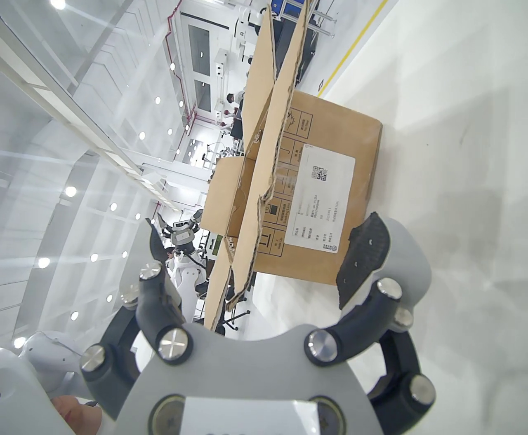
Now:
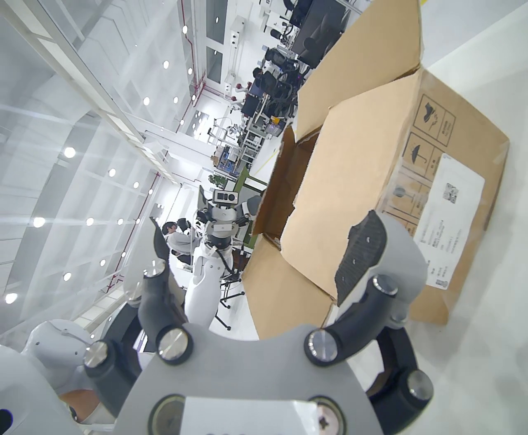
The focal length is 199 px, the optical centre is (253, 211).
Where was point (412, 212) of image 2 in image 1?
[284, 191]
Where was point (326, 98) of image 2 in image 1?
[249, 116]
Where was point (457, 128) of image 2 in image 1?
[315, 123]
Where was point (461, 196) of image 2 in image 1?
[331, 174]
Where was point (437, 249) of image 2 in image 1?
[317, 218]
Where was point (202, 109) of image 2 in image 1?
[196, 137]
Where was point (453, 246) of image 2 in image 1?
[334, 216]
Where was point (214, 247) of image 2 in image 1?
[181, 253]
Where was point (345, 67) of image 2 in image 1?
[252, 91]
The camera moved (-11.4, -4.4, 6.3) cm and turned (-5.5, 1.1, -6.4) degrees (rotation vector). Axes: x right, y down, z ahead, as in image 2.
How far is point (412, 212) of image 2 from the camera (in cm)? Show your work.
Same point in image 1: (284, 191)
Lens distortion: too large to triangulate
Depth by eye ≈ 17.7 cm
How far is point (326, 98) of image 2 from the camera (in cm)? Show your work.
Same point in image 1: (249, 116)
Lens distortion: too large to triangulate
Depth by eye ≈ 32.1 cm
